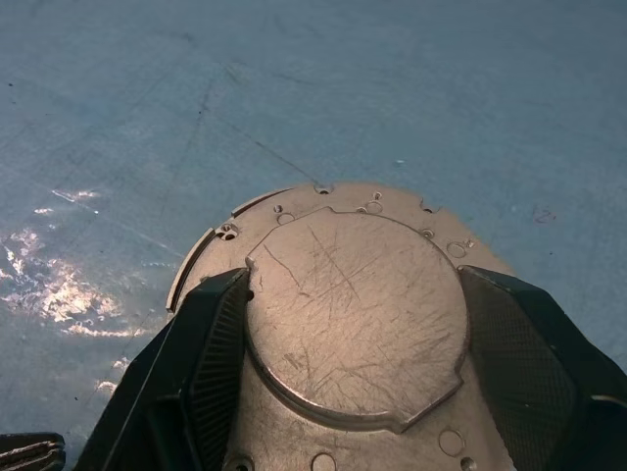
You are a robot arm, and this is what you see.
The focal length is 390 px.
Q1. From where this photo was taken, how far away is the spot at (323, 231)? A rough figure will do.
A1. ~110 mm

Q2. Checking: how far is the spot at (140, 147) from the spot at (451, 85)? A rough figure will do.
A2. ~169 mm

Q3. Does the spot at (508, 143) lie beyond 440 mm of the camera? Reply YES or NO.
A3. NO

